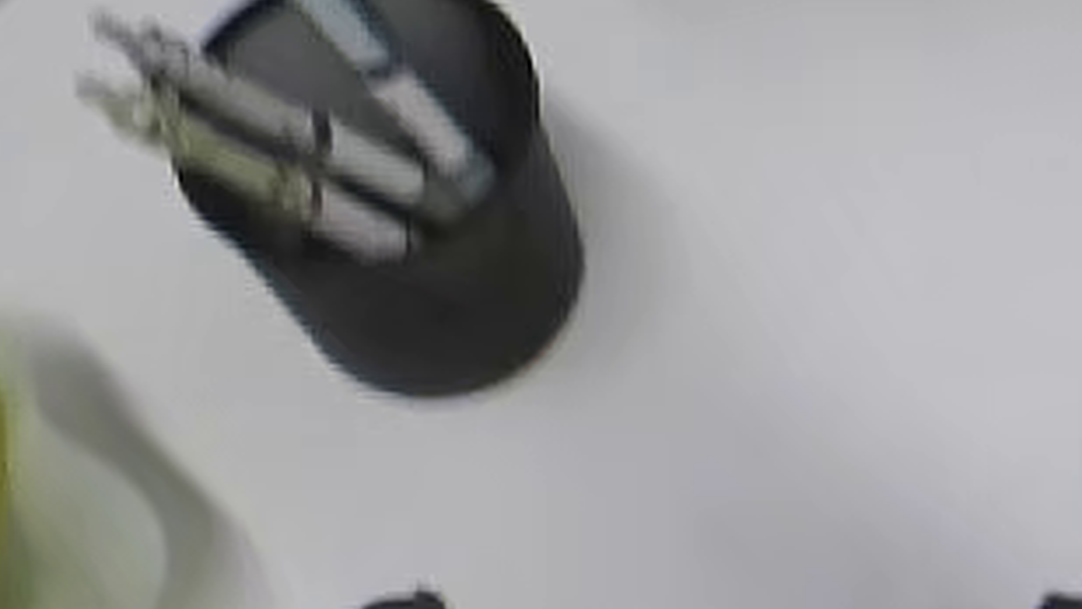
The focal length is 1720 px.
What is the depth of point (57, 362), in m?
0.466
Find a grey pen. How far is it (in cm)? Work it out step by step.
Location: (337, 218)
Edge pixels: (82, 78), (406, 251)
Apparent span = sqrt((406 - 82)^2 + (251 - 78)^2) = 367 px
True span: about 7.4 cm
Distance from the camera = focal length * true span / apparent span = 1720 * 7.4 / 367 = 34.7 cm
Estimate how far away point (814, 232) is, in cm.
46.7
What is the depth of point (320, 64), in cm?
39.8
